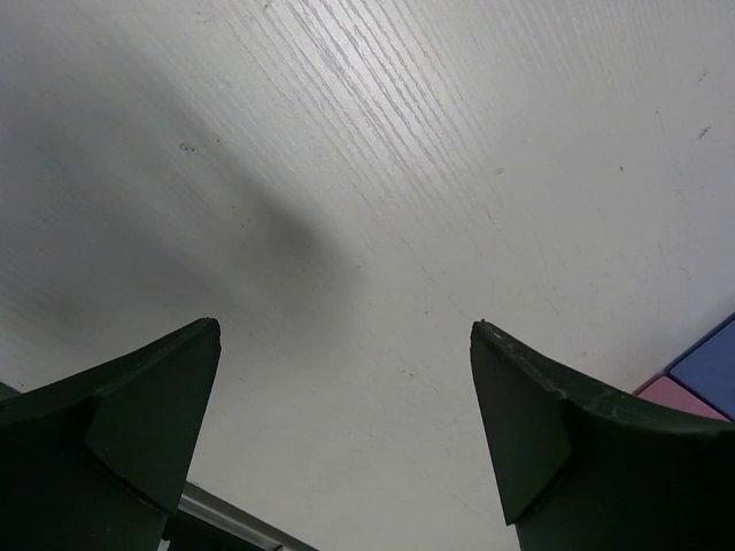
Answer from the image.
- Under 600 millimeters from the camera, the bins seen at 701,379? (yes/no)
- yes
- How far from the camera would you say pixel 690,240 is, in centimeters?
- 28.0 centimeters
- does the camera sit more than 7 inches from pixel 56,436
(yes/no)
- no
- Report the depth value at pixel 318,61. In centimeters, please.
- 17.6 centimeters
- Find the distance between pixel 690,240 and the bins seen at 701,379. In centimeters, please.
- 10.3 centimeters
